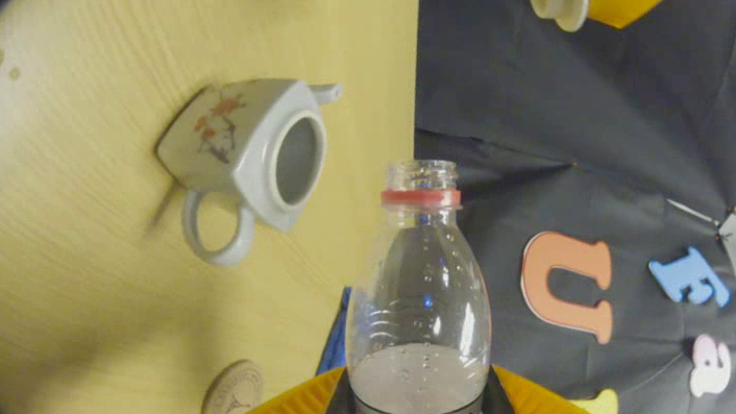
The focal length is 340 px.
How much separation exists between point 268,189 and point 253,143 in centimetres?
2.6

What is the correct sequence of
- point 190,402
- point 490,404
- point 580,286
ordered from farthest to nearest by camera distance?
point 580,286, point 190,402, point 490,404

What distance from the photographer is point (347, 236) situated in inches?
21.92

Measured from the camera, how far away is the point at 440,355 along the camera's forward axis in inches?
3.98

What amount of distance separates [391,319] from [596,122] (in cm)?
116.8

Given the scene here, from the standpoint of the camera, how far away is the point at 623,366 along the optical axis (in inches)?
22.08

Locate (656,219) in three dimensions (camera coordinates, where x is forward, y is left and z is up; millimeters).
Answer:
(910, -1068, -37)

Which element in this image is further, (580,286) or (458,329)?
(580,286)

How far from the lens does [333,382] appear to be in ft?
0.401

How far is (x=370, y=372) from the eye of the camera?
4.20 inches

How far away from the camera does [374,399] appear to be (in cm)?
10.4

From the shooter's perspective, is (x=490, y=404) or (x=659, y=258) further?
(x=659, y=258)

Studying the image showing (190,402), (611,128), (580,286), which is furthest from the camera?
(611,128)

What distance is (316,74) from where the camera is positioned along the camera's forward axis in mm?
327

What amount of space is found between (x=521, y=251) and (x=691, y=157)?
3.045 ft

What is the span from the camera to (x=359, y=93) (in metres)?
0.466

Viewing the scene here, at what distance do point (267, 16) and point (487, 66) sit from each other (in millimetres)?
896

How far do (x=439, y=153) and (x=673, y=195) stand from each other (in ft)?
3.343

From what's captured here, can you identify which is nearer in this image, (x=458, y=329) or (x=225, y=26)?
(x=458, y=329)

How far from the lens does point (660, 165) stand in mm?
907

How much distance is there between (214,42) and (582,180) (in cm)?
117.4

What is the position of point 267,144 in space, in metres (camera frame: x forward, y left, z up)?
(0.150, 0.048, 0.033)

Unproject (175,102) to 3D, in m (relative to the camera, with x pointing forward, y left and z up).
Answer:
(0.169, 0.119, 0.071)
